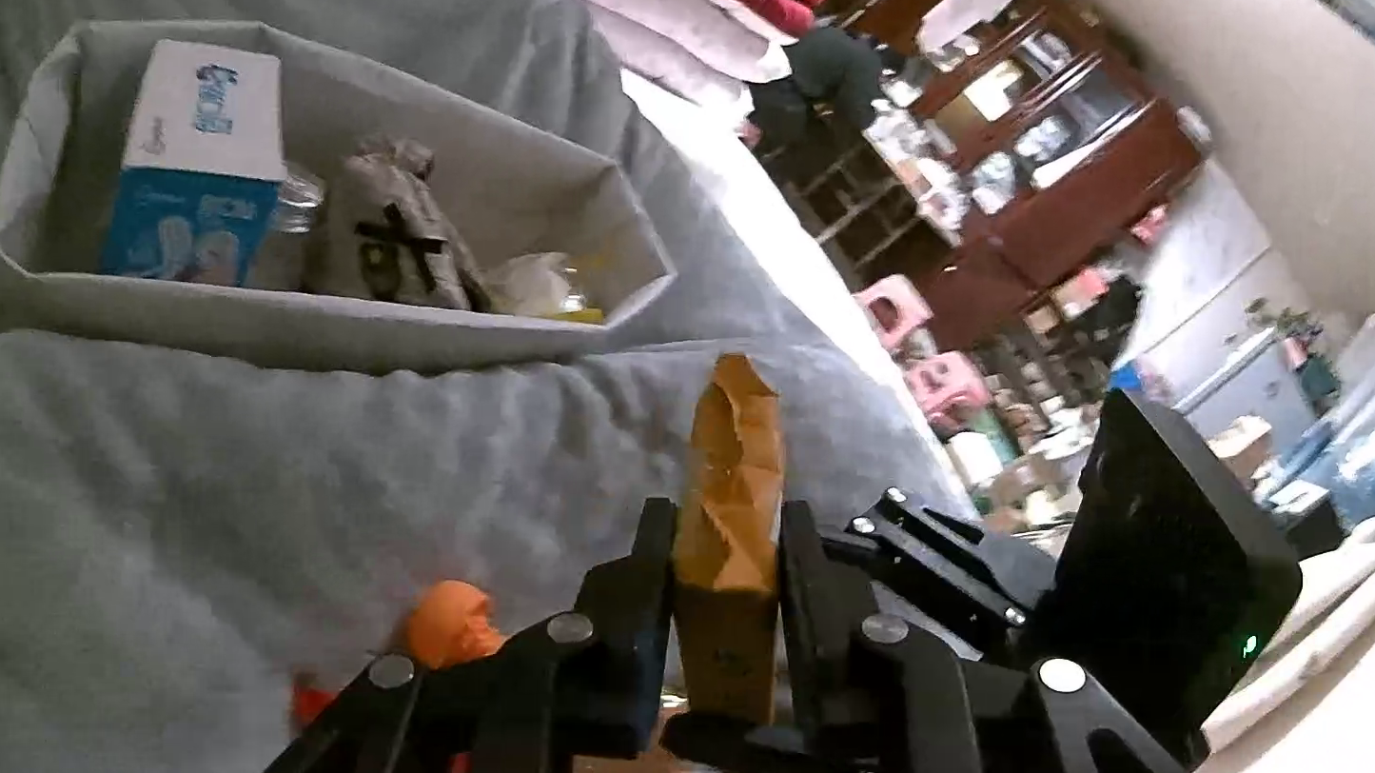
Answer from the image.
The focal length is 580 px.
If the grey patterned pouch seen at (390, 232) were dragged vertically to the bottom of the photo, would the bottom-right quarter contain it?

No.

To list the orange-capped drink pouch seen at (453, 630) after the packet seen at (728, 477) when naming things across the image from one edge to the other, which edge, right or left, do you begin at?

Right.

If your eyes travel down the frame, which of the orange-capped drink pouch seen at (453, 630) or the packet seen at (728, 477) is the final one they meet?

The orange-capped drink pouch.

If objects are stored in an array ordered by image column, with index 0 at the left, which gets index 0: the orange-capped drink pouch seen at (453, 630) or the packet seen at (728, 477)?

The orange-capped drink pouch.

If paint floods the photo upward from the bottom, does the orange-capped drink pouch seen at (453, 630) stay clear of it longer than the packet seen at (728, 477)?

No.

